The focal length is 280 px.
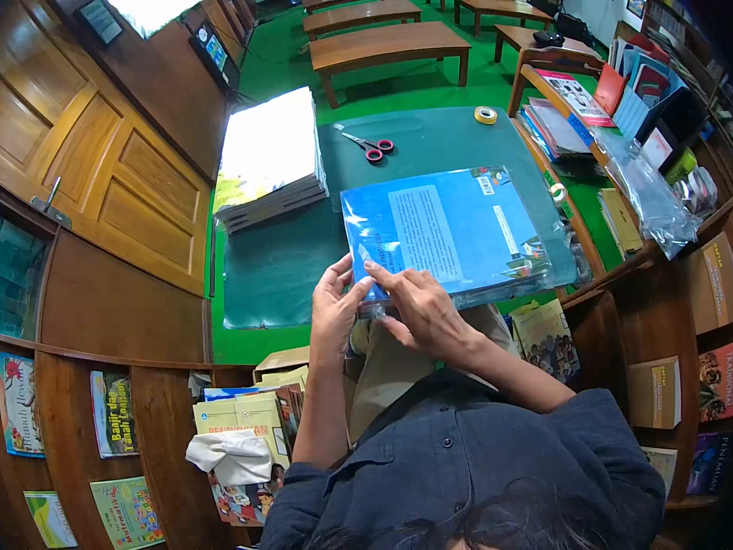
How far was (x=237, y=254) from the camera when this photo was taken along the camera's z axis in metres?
0.469

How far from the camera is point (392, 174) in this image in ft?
1.570

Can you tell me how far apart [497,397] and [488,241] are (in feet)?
0.732

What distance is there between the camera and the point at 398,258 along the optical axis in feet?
1.325

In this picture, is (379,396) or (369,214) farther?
(379,396)

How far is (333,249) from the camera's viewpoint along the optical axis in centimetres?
44.7

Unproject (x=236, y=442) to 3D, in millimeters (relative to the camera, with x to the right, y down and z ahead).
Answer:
(-249, 330, 439)

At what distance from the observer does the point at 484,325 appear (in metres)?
0.547

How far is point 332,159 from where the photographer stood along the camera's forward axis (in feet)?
1.621

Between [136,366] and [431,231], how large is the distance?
748mm

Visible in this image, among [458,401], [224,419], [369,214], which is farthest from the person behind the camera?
[224,419]

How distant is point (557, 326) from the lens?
0.815 meters

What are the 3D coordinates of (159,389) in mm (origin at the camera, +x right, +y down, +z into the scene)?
(-561, 315, 569)

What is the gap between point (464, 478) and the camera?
0.575 ft

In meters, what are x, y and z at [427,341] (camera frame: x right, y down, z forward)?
(0.069, 0.075, 0.308)

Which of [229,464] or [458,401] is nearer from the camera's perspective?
[458,401]

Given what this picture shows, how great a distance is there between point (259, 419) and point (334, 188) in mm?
459

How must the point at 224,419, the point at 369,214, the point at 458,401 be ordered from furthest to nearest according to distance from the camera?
the point at 224,419 > the point at 369,214 > the point at 458,401

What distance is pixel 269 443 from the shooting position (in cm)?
45.3

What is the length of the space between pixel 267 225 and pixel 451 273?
32.1 cm

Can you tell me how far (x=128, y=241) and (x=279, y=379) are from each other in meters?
0.808

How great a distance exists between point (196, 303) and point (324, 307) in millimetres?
1111
